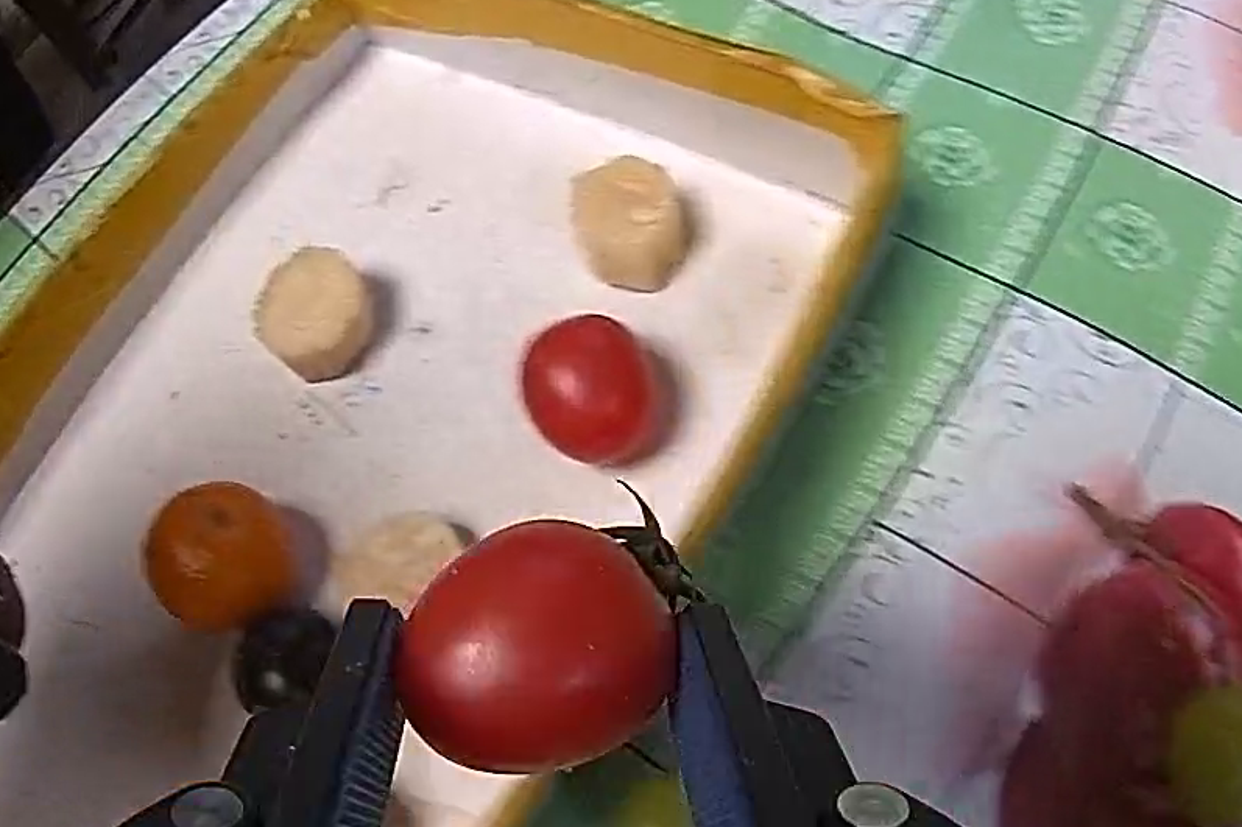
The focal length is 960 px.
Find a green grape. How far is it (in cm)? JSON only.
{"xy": [1227, 734], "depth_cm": 13.1}
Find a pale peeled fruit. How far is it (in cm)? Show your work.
Position in the image: (318, 304)
Edges: (275, 356), (359, 272)
Size in pixels = sqrt((359 - 275)^2 + (356 - 272)^2) = 119 px
True size ≈ 3.0 cm
Depth = focal length * true size / size in pixels = 960 * 3.0 / 119 = 24.2 cm
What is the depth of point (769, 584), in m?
0.193
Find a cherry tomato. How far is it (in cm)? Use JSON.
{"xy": [214, 550], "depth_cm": 20.0}
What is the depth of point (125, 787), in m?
0.209
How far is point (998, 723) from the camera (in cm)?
16.5
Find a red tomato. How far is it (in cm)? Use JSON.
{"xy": [544, 648], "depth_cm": 10.5}
